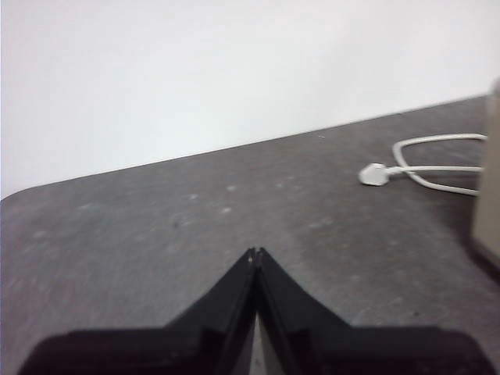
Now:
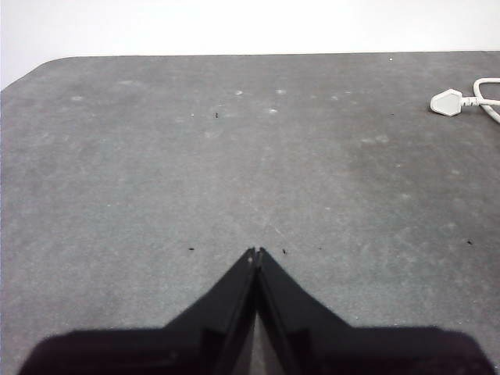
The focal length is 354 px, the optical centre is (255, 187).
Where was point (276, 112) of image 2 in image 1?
[229, 211]
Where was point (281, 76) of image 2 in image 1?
[229, 171]
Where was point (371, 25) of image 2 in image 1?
[299, 111]
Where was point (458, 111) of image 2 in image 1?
[386, 180]
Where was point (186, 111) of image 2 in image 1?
[146, 227]
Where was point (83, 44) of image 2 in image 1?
[37, 175]
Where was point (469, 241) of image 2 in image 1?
[416, 313]
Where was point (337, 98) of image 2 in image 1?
[282, 186]
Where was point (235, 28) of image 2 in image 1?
[180, 135]
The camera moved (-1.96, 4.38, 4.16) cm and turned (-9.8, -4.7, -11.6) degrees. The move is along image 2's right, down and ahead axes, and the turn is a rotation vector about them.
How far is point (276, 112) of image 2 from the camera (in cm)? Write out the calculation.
In image 1: (229, 211)
Lens distortion: small
Without the rotation = (229, 211) rotated by (9.8, 4.7, 11.6) degrees = (260, 148)
Shift in y = 148 - 112 = 36 px
Pixels from centre = 148 - 187 = -39 px
Depth = (focal length * move down - pixels from centre * move ahead) / shift = (354 * 4.38 - (-39) * 4.16) / 36 = (1550.52 - (-162.24)) / 36 = 1712.76 / 36 = 47.6 cm
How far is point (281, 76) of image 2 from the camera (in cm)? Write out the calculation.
In image 1: (229, 171)
Lens distortion: small
Without the rotation = (229, 171) rotated by (9.8, 4.7, 11.6) degrees = (268, 108)
Shift in y = 108 - 76 = 32 px
Pixels from centre = 108 - 187 = -79 px
Depth = (focal length * move down - pixels from centre * move ahead) / shift = (354 * 4.38 - (-79) * 4.16) / 32 = (1550.52 - (-328.64)) / 32 = 1879.16 / 32 = 58.7 cm
